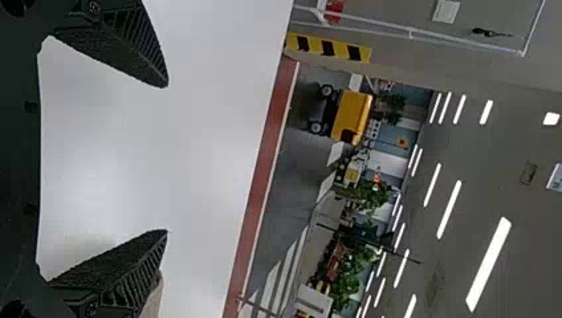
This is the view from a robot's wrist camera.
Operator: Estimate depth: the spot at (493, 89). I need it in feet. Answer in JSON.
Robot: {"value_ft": 6}
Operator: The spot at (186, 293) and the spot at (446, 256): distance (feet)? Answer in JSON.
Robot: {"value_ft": 20}
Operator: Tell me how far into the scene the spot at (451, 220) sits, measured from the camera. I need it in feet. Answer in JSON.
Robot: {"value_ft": 19}
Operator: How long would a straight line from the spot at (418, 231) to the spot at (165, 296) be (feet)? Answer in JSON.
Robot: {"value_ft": 29}
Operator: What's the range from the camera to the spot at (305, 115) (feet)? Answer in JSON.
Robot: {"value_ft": 13}
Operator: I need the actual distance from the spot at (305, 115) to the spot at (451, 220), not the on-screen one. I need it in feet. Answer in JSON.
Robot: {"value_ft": 13}
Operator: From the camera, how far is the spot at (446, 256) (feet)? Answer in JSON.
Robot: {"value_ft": 17}
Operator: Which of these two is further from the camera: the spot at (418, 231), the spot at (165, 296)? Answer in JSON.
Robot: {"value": "spot at (418, 231)"}
